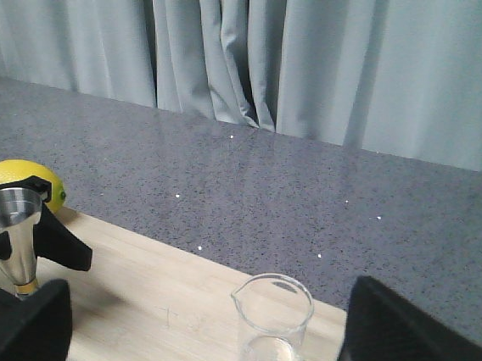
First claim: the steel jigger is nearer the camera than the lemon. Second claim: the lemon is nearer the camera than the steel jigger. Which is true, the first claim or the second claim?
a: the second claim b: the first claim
b: the first claim
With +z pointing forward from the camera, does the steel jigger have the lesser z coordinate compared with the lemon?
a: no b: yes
b: yes
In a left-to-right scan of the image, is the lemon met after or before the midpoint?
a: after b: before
b: before
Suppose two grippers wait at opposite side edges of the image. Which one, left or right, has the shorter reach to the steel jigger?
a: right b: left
b: left
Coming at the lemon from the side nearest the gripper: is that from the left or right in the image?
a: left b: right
b: right
